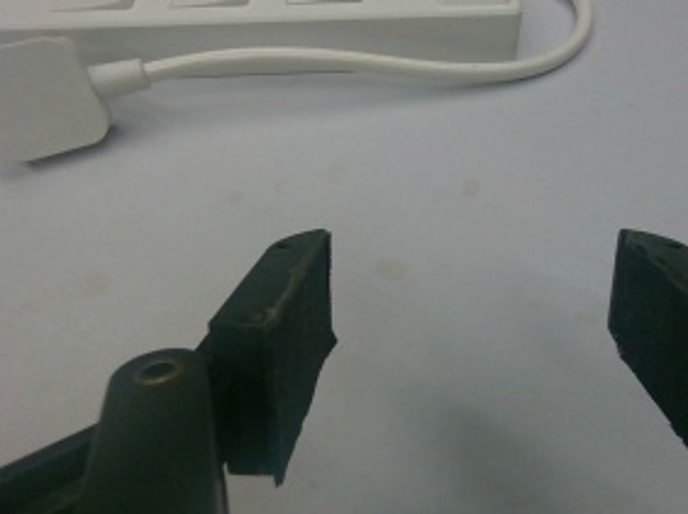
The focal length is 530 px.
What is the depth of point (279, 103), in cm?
20.7
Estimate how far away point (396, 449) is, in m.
0.13
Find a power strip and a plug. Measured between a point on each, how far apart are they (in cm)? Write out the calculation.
Power strip: at (150, 1), depth ≈ 20.6 cm
Plug: at (23, 86), depth ≈ 17.1 cm
Difference in the image plane ≈ 4.9 cm
Depth difference = 20.6 − 17.1 = 3.5 cm
Distance = √(difference in the image plane² + depth difference²) = √(4.9² + 3.5²) = 6.0 cm
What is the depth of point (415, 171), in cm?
18.6
